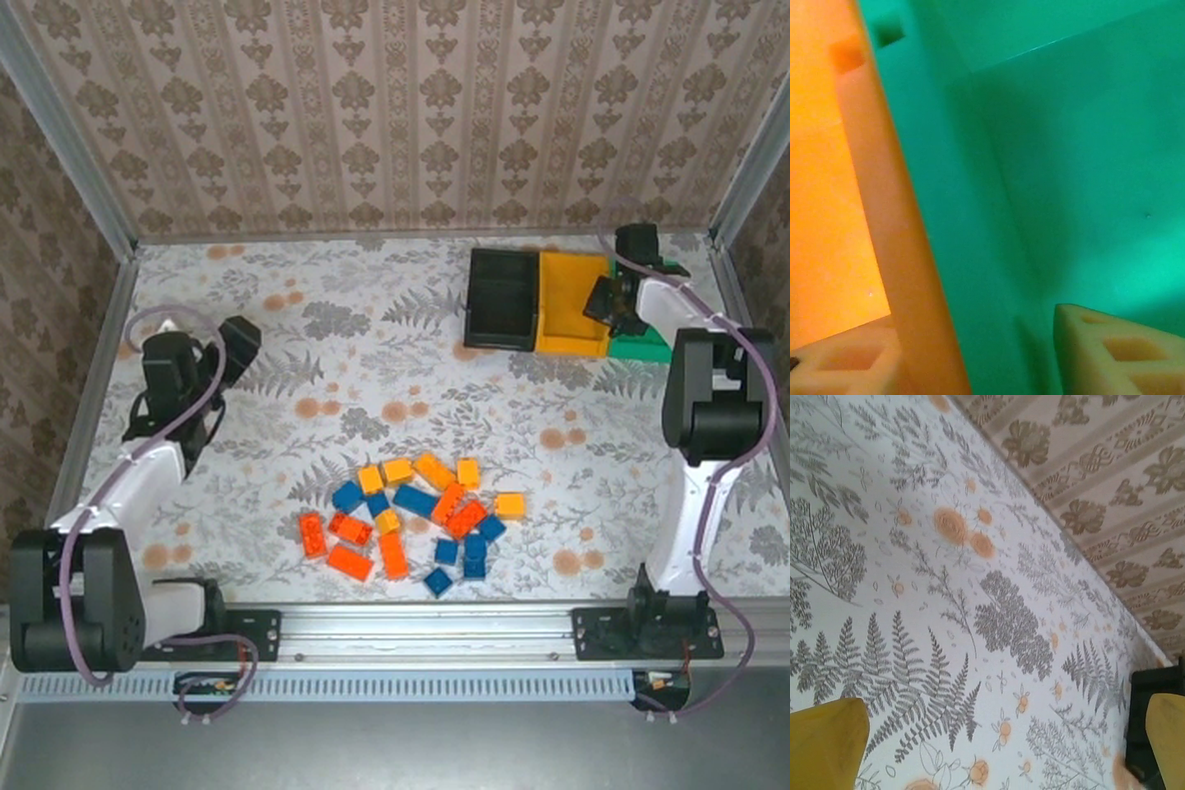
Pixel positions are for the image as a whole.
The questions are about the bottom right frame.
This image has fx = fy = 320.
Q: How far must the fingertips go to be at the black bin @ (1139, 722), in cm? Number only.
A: 42.2
